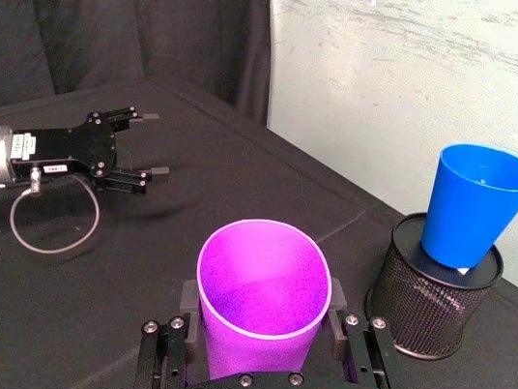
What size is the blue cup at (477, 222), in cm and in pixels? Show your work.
Physical size ≈ 9.2 cm
Edge pixels: (467, 267), (494, 149)
Size in pixels = √((494 − 467)² + (267 − 149)²) = 121 px
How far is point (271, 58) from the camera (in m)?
1.012
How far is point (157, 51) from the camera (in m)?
0.849
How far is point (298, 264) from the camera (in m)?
0.164
